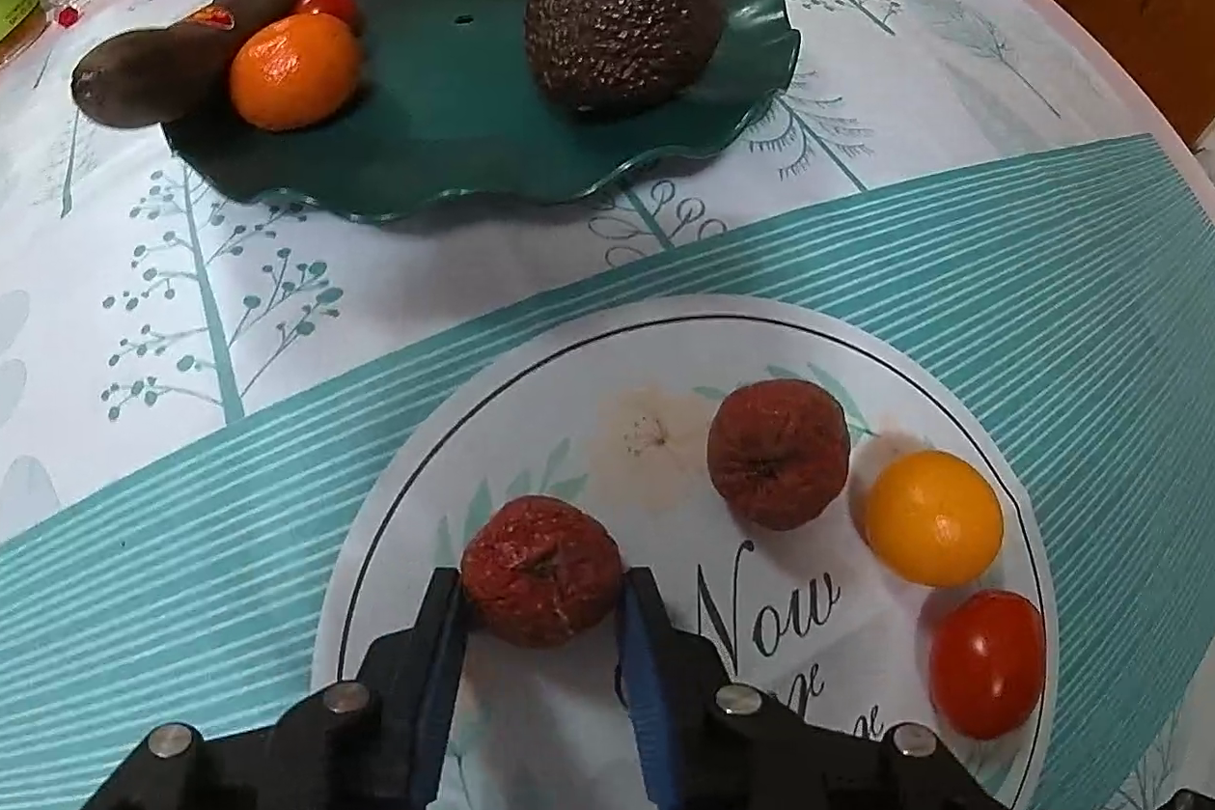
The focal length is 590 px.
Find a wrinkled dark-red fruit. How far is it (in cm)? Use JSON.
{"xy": [543, 566], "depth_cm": 10.6}
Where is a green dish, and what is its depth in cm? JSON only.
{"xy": [447, 117], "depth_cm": 17.1}
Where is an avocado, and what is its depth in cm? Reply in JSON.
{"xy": [623, 12], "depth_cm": 12.8}
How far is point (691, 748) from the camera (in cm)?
7.1
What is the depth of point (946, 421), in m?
0.14
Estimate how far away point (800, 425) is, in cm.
11.1
